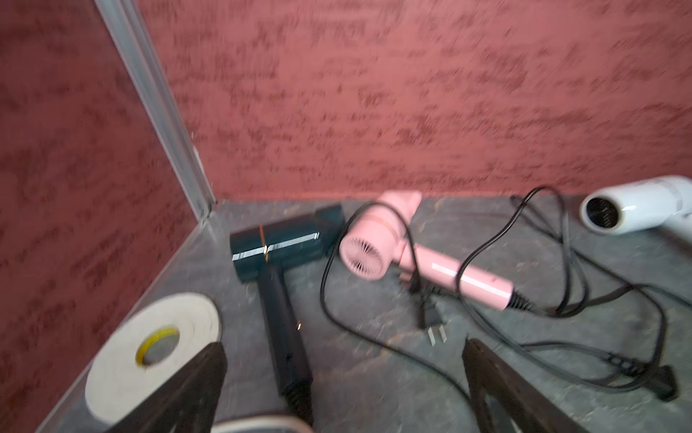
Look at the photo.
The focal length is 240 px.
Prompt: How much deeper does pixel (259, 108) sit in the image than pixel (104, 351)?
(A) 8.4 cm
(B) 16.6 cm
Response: (B) 16.6 cm

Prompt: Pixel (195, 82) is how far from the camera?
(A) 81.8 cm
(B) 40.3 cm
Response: (B) 40.3 cm

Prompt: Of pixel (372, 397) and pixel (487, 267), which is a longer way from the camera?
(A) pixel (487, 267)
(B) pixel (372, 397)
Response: (A) pixel (487, 267)

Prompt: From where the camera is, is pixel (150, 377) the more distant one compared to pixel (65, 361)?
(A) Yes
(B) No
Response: (B) No

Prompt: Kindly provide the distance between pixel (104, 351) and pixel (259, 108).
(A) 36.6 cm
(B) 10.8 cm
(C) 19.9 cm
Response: (A) 36.6 cm

